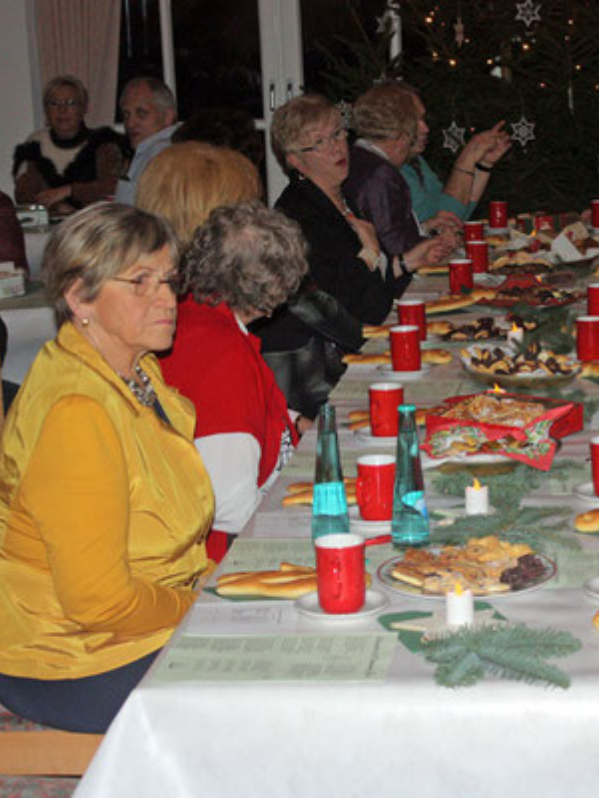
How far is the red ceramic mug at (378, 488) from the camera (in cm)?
208.6
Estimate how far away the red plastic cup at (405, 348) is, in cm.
313.3
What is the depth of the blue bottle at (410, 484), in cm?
199.9
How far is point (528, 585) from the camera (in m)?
1.792
